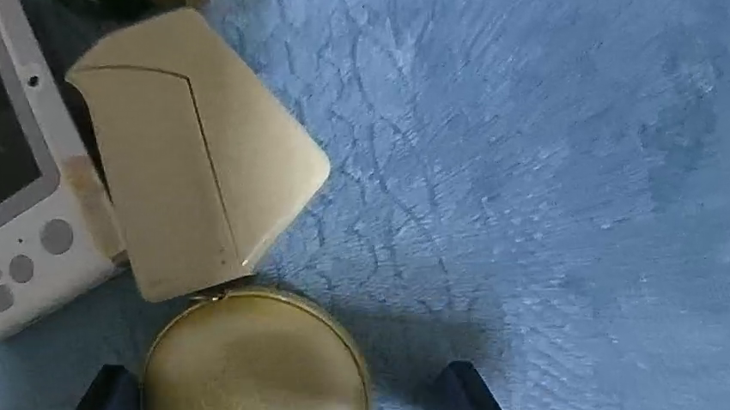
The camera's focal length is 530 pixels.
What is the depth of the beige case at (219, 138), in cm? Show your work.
True size: about 3.9 cm
Edges: (106, 177), (290, 115)
Size in pixels = sqrt((290 - 106)^2 + (177 - 115)^2) = 194 px
Distance from the camera = focal length * true size / size in pixels = 530 * 3.9 / 194 = 10.7 cm
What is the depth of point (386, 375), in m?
0.12
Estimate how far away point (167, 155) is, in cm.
10.1
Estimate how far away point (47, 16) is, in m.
0.13
